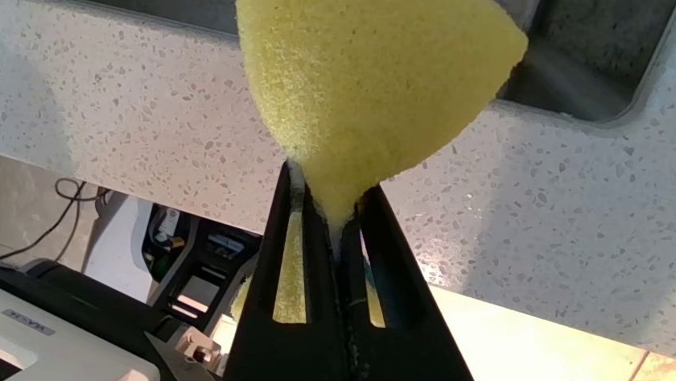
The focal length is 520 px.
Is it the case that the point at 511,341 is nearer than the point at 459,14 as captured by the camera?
No

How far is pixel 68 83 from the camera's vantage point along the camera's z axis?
0.921ft

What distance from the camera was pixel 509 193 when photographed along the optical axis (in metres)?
0.276

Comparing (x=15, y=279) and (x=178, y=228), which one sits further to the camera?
(x=178, y=228)

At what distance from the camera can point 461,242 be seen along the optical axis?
0.937 ft

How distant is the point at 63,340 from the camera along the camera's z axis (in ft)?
1.161

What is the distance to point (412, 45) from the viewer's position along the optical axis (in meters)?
0.111

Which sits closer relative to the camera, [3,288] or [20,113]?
[20,113]

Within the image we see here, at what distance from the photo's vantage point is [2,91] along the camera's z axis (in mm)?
287

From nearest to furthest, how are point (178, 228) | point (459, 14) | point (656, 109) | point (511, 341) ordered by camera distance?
point (459, 14), point (656, 109), point (178, 228), point (511, 341)

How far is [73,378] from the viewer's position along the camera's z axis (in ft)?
1.036

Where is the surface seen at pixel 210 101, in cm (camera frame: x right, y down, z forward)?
(-7.0, -4.8, 27.4)

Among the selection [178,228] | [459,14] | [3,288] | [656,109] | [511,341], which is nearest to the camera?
[459,14]

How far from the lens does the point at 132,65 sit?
273 millimetres

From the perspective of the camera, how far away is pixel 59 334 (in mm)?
358

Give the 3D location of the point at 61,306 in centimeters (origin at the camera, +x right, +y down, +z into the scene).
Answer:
(-22.1, 9.3, 39.2)

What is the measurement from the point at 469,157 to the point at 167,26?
0.171m

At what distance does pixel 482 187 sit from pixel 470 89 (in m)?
0.167

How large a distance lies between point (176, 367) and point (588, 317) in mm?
282

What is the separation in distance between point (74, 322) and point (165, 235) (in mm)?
683

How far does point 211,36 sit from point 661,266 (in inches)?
10.02

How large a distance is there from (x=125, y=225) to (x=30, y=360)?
2.496 ft

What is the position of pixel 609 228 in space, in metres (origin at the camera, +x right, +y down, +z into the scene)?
(0.133, 0.019, 0.274)
